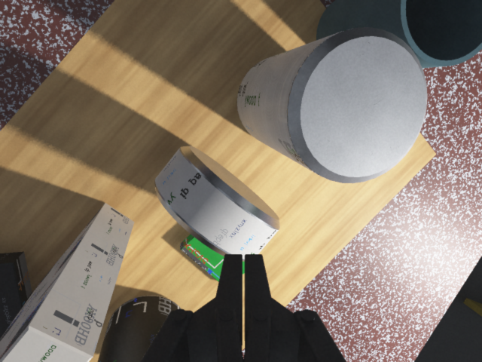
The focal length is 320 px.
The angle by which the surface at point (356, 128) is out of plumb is 90 degrees.
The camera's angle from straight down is 19 degrees.
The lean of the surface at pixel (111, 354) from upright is 0 degrees.
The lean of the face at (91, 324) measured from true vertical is 0 degrees.
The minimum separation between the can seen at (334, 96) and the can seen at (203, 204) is 3.3 centimeters.
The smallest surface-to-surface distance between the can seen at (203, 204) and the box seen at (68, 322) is 4.3 centimeters.
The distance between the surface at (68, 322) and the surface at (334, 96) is 14.1 centimeters.
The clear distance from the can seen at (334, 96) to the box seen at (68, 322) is 11.3 centimeters.
